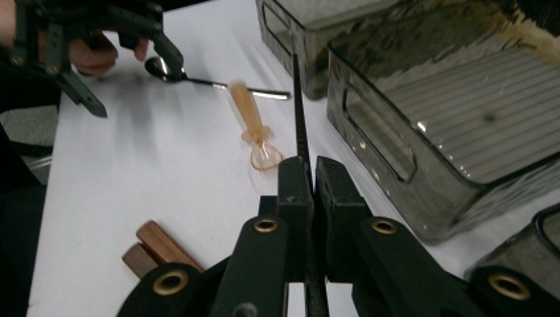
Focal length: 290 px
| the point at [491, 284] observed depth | 5.3 centimetres |
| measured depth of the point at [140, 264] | 19.5 centimetres |
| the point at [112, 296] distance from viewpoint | 19.4 centimetres |
